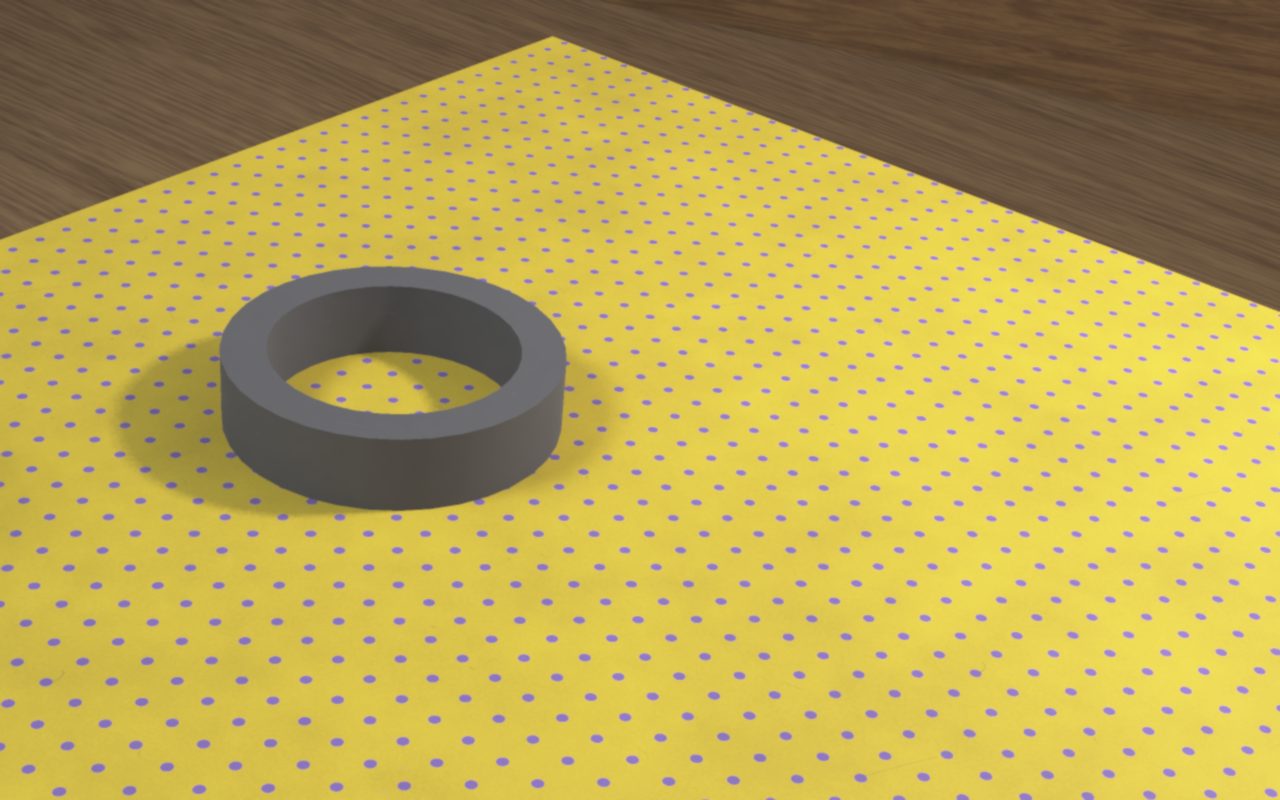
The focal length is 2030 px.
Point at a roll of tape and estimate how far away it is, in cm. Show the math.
Pixel: (382, 444)
Edges: (221, 388), (564, 388)
Span in pixels = 564 - 221 = 343 px
True span ≈ 9.9 cm
Depth = focal length × true span / span in pixels = 2030 × 9.9 / 343 = 58.6 cm
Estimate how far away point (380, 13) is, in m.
3.092
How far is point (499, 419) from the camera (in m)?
0.577
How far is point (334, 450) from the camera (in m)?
0.567
